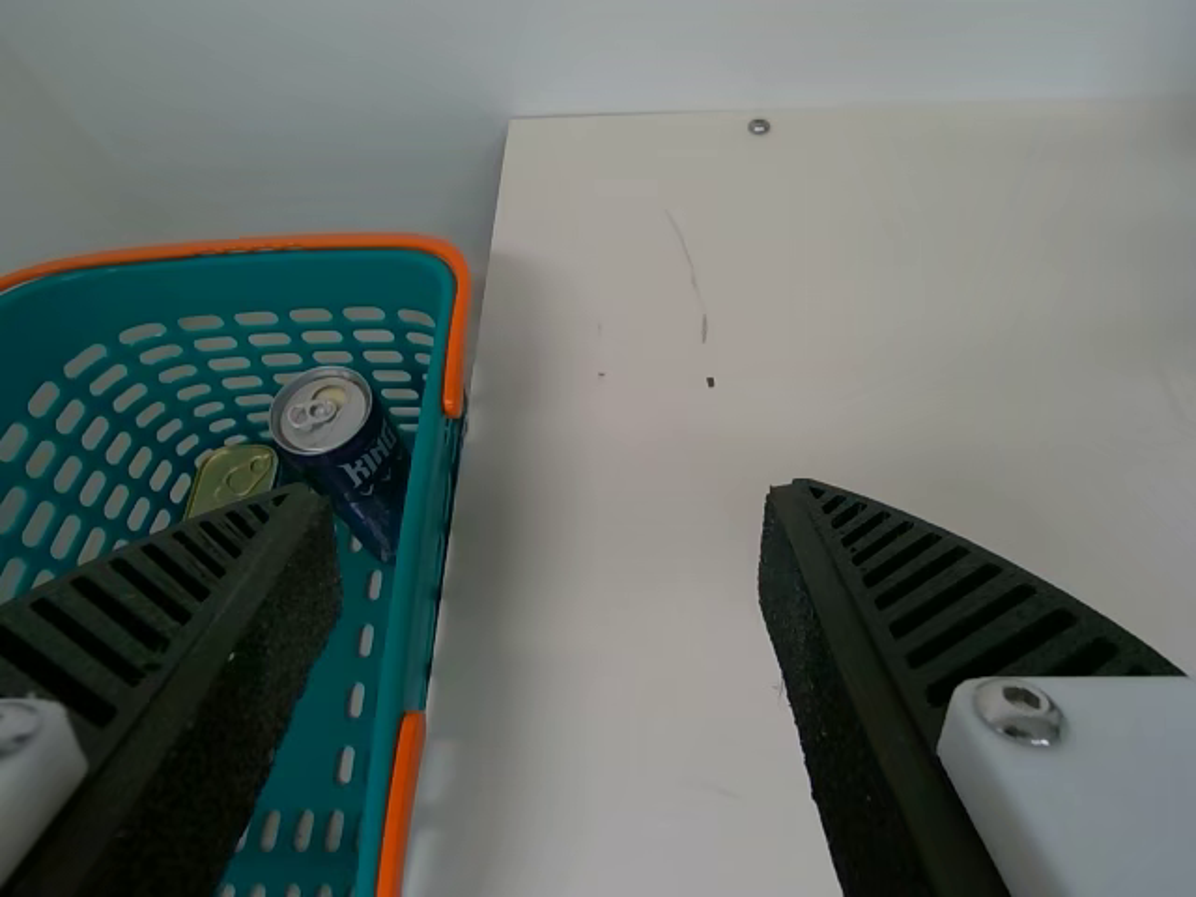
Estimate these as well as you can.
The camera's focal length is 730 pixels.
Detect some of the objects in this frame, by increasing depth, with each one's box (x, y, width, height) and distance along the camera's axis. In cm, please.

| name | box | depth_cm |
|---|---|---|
| dark blue soda can | [269, 366, 140, 196] | 37.5 |
| teal plastic basket | [0, 235, 467, 662] | 44.7 |
| gold tin can | [185, 443, 93, 75] | 48.1 |

